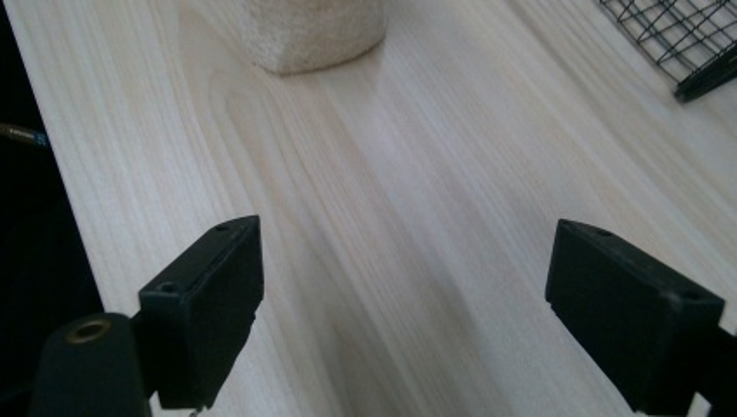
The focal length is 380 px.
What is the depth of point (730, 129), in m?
0.159
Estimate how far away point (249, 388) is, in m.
0.123
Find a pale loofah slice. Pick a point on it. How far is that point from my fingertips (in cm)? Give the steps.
Where the fingertips would meet: at (397, 230), depth ≈ 11.2 cm
Pale loofah slice: at (305, 33), depth ≈ 14.3 cm
Ahead = object depth − fingertip depth = 14.3 − 11.2 = 3.1 cm
Right of the fingertips ≈ -3.3 cm
Down from the fingertips ≈ -7.3 cm
Straight-line distance = √(ahead² + right² + down²) = √(3.1² + (-3.3)² + (-7.3)²) = 8.6 cm
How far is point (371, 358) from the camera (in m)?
0.128
